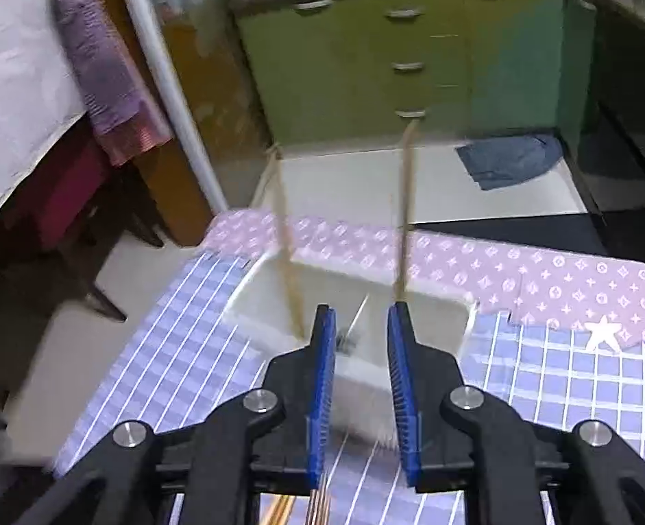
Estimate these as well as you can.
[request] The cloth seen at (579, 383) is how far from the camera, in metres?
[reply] Roughly 0.317 meters from the viewpoint.
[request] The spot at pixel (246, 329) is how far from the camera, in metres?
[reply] Roughly 0.247 meters from the viewpoint.
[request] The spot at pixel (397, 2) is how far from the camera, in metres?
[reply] Roughly 1.305 meters from the viewpoint.
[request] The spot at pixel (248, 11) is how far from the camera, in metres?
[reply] Roughly 1.415 meters from the viewpoint.
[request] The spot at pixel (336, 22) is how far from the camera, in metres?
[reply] Roughly 1.403 meters from the viewpoint.
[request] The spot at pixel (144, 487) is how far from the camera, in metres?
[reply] Roughly 0.062 meters from the viewpoint.
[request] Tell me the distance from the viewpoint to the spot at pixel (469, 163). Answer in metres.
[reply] 1.661 meters from the camera.
